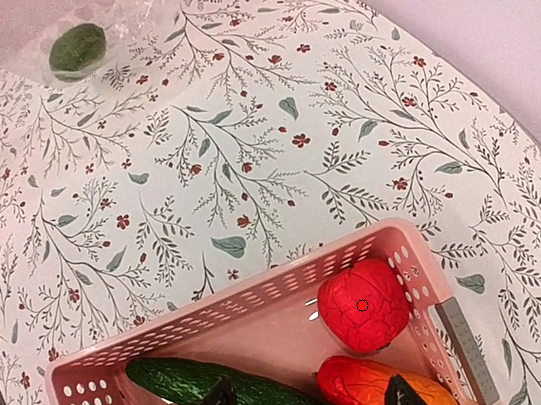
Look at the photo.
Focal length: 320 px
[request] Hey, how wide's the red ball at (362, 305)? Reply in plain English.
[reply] I'd put it at 5.9cm.
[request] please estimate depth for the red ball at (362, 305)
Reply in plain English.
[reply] Depth: 20.6cm.
